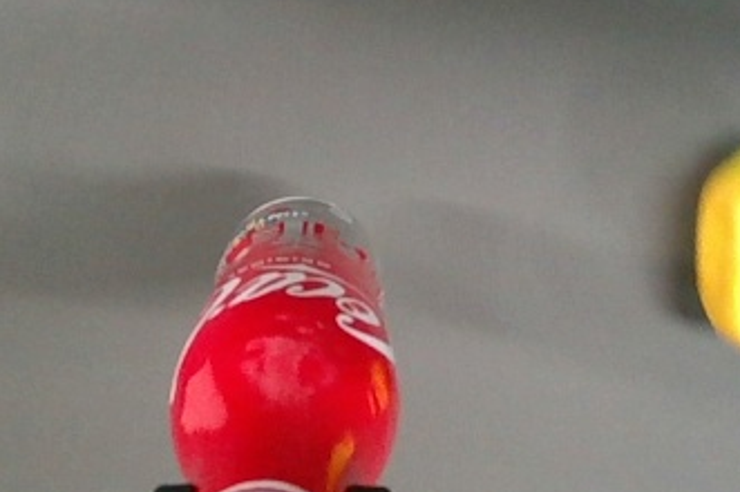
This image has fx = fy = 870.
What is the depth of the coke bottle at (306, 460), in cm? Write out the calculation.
True size ≈ 4.1 cm
Edges: (177, 460), (387, 460)
Apparent size = 387 − 177 = 210 px
Depth = focal length × true size ÷ apparent size = 870 × 4.1 ÷ 210 = 17.0 cm
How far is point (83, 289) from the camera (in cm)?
38.9
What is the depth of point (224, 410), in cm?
16.2
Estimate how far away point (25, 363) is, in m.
0.40
